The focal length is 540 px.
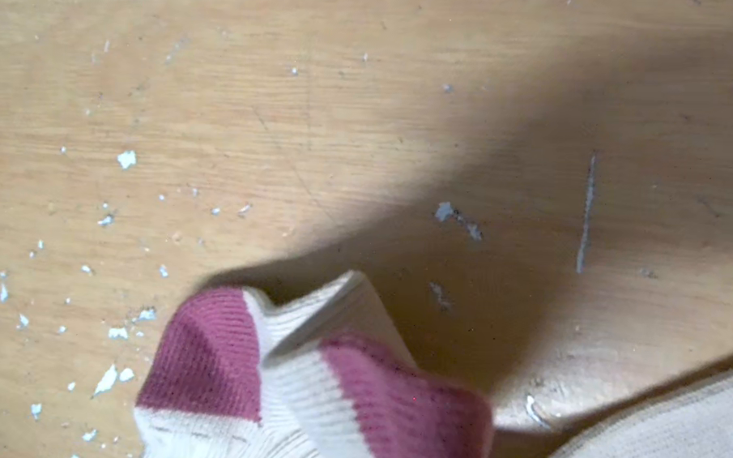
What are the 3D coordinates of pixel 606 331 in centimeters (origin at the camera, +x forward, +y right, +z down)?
(14.9, 6.9, 2.7)

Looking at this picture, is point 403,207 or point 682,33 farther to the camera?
point 403,207

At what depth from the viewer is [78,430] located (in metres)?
0.232

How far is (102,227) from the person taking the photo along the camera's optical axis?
0.212 metres

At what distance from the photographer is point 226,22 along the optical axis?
179mm

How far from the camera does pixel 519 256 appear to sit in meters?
0.155

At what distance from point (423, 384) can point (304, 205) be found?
10.3 cm

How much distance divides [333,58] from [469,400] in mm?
115

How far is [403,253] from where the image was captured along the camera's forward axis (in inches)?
6.65

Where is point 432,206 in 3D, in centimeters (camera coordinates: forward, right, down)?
(16.3, 2.1, -0.7)

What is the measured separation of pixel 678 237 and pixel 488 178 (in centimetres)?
5.3

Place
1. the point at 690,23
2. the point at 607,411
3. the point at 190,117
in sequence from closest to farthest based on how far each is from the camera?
the point at 690,23 → the point at 607,411 → the point at 190,117

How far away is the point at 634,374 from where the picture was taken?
14.8 centimetres

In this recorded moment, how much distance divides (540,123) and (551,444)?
89 mm

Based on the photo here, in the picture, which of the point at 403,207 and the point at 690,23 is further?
the point at 403,207

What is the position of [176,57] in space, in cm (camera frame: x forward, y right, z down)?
(18.8, -6.2, -5.4)

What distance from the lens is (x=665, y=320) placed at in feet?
0.469

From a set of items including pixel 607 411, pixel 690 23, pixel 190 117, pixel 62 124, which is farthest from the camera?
pixel 62 124

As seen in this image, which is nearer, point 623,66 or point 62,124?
point 623,66

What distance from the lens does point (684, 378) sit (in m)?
0.144

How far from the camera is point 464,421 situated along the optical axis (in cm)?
8.2

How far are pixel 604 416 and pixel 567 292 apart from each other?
3.6 cm

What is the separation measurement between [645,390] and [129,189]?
181 millimetres
